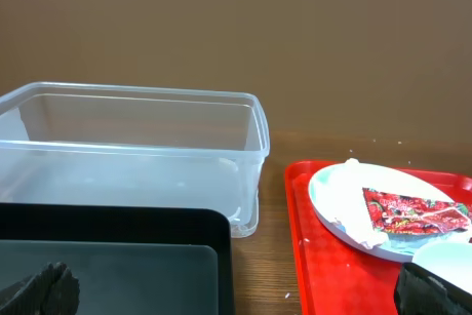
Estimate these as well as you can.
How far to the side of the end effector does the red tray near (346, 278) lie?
Right 10.6 cm.
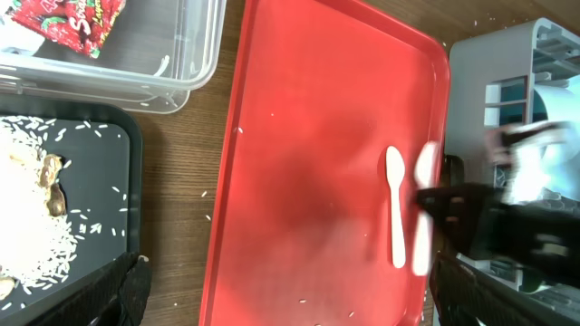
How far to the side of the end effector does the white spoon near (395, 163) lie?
Right 13.3 cm.
